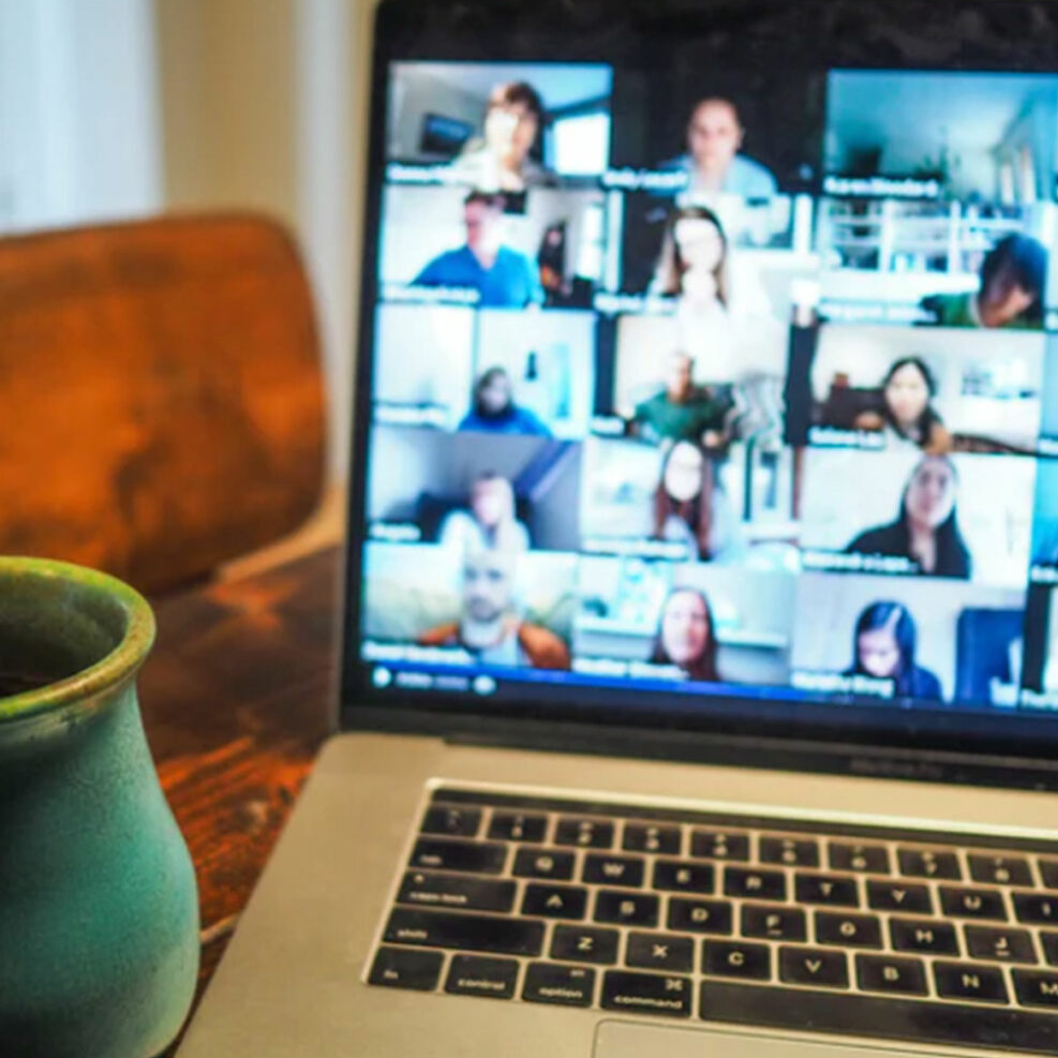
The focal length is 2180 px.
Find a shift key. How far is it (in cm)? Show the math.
Pixel: (465, 930)
Endpoints: (387, 926), (544, 937)
Size in the image = sqrt((544 - 387)**2 + (937 - 926)**2) = 157 px
True size ~ 3.9 cm
Depth = focal length * true size / size in the image = 2180 * 3.9 / 157 = 54.2 cm
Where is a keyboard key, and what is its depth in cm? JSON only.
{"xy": [902, 1018], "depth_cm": 51.5}
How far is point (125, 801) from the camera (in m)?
0.482
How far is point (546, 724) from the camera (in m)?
0.619
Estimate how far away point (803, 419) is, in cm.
60.6
